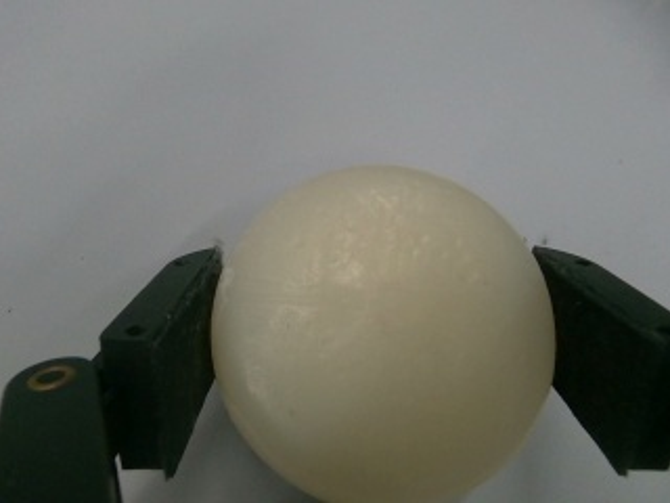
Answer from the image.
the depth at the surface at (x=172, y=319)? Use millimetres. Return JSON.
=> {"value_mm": 71}
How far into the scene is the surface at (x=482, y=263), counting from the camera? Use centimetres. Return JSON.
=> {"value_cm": 8.0}
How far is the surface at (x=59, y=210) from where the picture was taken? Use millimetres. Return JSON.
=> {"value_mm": 121}
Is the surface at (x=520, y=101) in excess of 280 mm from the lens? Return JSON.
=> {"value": false}
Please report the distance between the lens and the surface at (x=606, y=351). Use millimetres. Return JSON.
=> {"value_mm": 76}
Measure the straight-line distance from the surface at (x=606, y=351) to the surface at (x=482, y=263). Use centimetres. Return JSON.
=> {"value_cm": 2.4}
